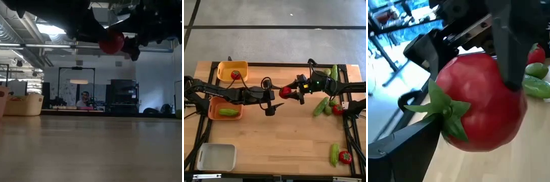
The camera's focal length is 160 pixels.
Question: Could you estimate how far the tomato at (480, 101) is from the camera? I need it in centimetres.
Answer: 9.5 cm.

Question: Give the depth of the surface at (411, 171) relative to the camera. I need it in centimetres.
Answer: 7.6 cm.

Question: Please determine how far apart the tomato at (480, 101) and the surface at (372, 121) are. I need it in centimetres.
Answer: 245.6 cm.

Question: How far does the surface at (480, 38) lie from the point of view of this shot? I need it in centimetres.
Answer: 17.0 cm.

